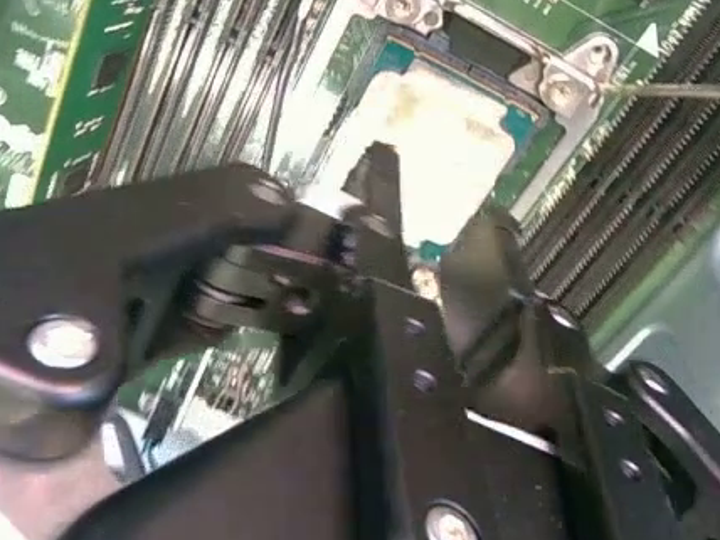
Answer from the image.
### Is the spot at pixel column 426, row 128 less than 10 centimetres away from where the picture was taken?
No

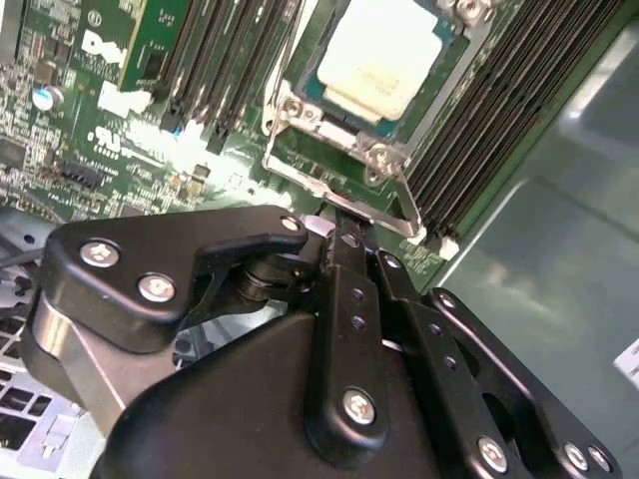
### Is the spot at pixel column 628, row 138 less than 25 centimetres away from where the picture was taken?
Yes

